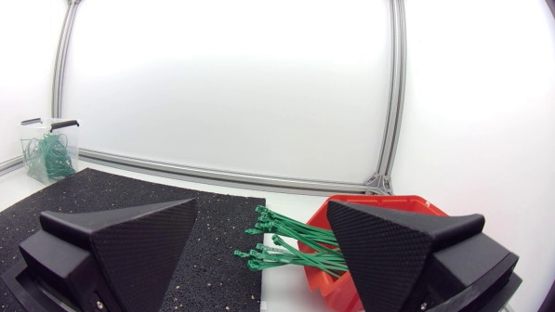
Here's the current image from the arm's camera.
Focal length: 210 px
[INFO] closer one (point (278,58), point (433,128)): point (433,128)
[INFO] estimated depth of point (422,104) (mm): 465
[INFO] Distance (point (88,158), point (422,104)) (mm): 1137
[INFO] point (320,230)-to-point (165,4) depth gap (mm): 202
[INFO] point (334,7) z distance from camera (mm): 530
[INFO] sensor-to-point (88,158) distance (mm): 574
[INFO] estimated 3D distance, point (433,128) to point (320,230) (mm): 391
